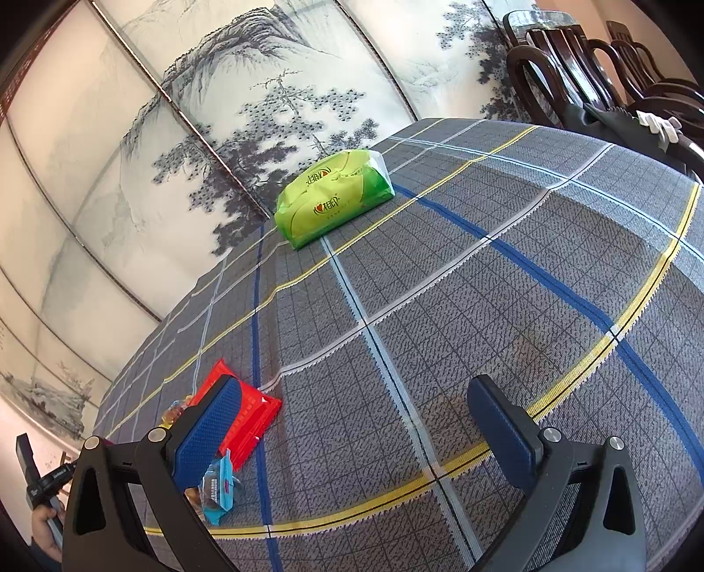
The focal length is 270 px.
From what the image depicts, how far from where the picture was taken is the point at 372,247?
237 millimetres

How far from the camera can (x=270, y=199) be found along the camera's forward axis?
624mm

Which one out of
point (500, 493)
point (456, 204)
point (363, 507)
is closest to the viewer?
point (500, 493)

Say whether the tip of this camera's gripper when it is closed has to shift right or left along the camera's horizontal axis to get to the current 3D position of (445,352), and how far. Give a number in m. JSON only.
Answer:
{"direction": "right", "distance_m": 0.047}

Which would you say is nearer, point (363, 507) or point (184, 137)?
point (363, 507)

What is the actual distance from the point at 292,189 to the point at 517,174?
0.248m

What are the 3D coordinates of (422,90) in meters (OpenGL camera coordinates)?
(0.195, 0.591, -0.586)

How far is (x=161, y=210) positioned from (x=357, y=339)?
66.9 cm

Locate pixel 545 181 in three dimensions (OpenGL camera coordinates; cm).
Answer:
(16.0, 9.7, -16.8)

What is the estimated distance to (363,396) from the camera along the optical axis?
0.145 m

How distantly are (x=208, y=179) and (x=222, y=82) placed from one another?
0.251 meters

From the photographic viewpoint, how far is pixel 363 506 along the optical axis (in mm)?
100

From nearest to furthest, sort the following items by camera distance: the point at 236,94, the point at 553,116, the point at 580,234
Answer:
1. the point at 580,234
2. the point at 236,94
3. the point at 553,116

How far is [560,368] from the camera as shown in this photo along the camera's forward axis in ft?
0.303

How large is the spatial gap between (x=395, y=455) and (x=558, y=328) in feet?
0.328

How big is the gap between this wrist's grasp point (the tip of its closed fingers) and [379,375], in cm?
2.5

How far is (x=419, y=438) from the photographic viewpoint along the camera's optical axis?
0.111 m

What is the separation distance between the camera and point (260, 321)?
0.260 m

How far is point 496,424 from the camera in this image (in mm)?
76

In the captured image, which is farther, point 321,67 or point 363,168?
point 321,67

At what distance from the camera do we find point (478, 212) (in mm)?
191

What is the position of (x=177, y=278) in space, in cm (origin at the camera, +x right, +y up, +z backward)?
(-50.8, 5.7, -66.0)

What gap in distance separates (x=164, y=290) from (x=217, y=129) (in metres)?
0.480

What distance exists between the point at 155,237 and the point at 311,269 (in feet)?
1.955

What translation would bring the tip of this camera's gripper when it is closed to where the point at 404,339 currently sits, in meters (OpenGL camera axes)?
(0.029, 0.012, -0.027)

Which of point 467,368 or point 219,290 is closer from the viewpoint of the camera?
point 467,368

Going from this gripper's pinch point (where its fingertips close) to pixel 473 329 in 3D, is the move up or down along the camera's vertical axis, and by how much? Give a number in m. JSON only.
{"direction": "up", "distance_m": 0.020}
